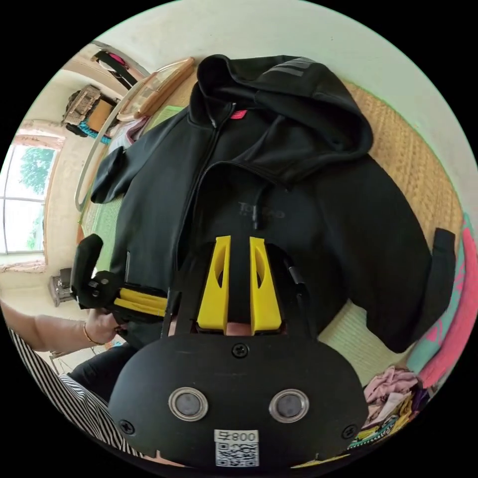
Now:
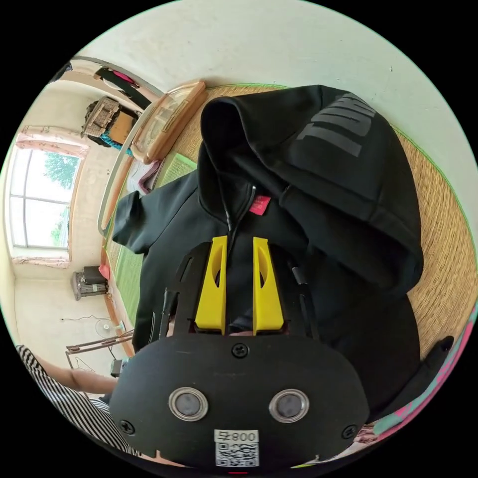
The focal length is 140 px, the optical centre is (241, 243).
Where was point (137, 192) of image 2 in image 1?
[121, 148]
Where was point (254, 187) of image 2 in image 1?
[233, 105]
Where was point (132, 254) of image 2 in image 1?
[110, 207]
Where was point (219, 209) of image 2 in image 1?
[204, 120]
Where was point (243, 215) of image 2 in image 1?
[224, 121]
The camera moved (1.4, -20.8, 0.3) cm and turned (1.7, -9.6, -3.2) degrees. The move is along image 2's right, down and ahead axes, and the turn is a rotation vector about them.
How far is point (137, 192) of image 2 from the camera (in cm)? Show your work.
In image 1: (121, 148)
Lens distortion: too large to triangulate
Depth by eye ≈ 44.4 cm
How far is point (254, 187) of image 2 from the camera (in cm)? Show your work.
In image 1: (233, 105)
Lens distortion: too large to triangulate
Depth by eye ≈ 22.5 cm
